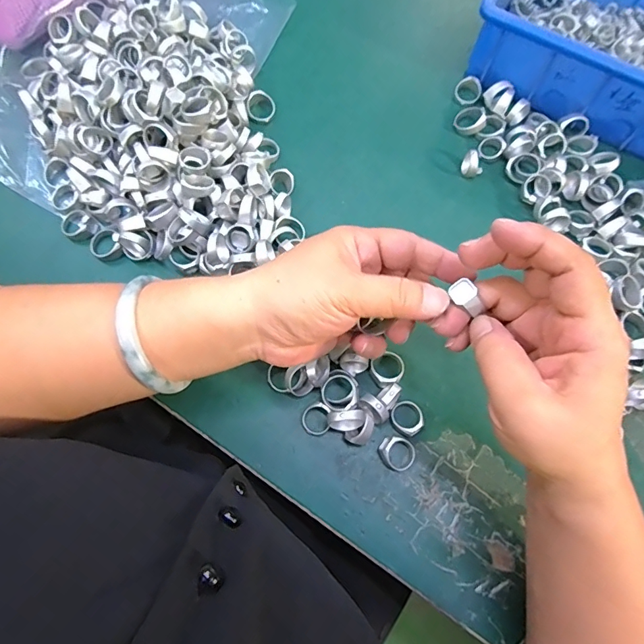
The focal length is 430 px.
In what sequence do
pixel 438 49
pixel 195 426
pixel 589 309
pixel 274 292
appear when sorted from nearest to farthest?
pixel 589 309
pixel 274 292
pixel 195 426
pixel 438 49

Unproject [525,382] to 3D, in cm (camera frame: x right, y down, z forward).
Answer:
(9.2, 2.7, 19.6)

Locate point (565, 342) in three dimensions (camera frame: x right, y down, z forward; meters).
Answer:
(0.108, 0.009, 0.194)

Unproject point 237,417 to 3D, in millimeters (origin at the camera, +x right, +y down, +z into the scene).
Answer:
(-60, 68, 311)

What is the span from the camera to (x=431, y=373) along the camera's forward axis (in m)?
0.322

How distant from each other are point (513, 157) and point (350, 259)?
0.774 ft

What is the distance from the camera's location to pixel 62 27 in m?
0.368

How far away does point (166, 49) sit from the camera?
0.364 metres

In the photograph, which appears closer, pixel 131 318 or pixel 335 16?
pixel 131 318

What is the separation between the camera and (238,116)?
0.379 metres

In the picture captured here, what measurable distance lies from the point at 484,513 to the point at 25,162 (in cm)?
45.5

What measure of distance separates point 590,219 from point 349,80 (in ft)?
0.839

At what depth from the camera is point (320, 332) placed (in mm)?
222

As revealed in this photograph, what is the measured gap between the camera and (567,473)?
0.653 ft

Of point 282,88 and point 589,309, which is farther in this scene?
point 282,88

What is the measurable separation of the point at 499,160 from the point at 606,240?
0.111 meters

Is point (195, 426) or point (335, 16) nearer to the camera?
point (195, 426)

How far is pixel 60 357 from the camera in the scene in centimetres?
22.6

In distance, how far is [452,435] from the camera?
310 mm

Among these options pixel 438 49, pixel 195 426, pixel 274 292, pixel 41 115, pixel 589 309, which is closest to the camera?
pixel 589 309

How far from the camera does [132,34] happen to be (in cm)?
37.2

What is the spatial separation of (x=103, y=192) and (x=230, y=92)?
140 millimetres

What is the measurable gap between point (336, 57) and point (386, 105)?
0.241ft
